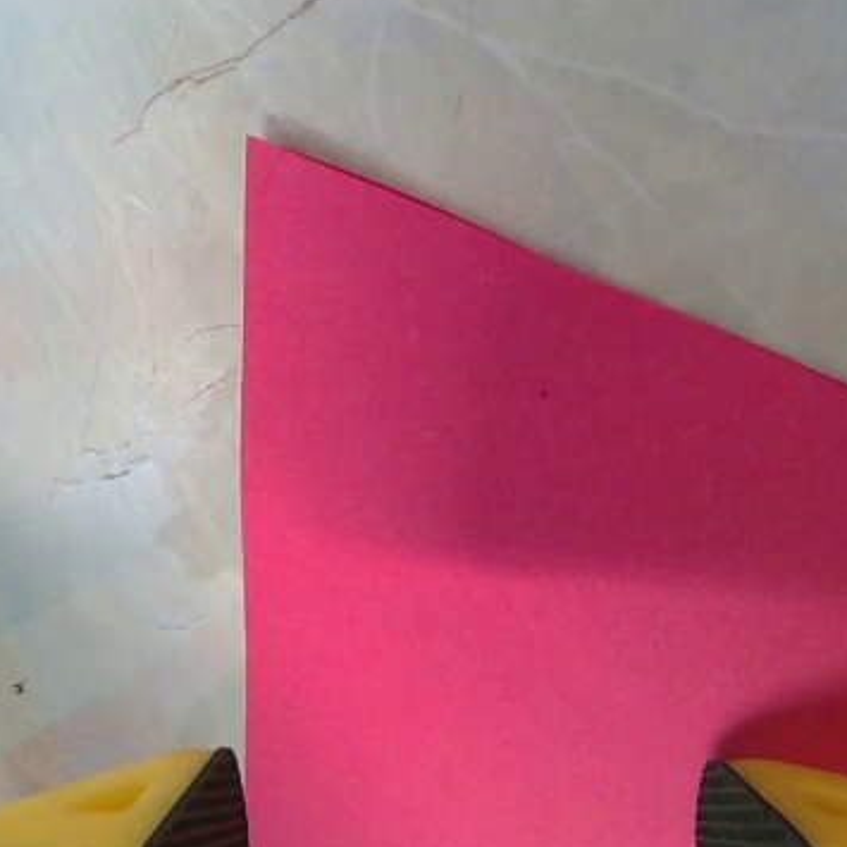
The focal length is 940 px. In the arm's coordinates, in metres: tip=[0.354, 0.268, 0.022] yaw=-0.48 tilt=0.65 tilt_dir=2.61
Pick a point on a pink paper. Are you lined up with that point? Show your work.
Pink paper: pixel (576, 545)
Going straight down, the gripper lands at: (555, 720)
Offset right in the image ~ 0.002 m
Offset up in the image ~ 0.024 m
Image right, in the arm's axes = (cos(yaw), sin(yaw)) = (cos(-0.48), sin(-0.48)) = (0.887, -0.462)
Image up, in the arm's axes = (-sin(yaw), cos(yaw)) = (0.462, 0.887)
Move = offset right * image right + offset up * image up = 0.002 * (0.887, -0.462) + 0.024 * (0.462, 0.887) = (0.013, 0.020) m
New position = tip + move = (0.354, 0.268) + (0.013, 0.020) = (0.367, 0.288) m
Distance to move = sqrt(0.013**2 + 0.020**2) = 0.024 m
Lined up (within 0.02 m)? 0.024 >= 0.02, so no
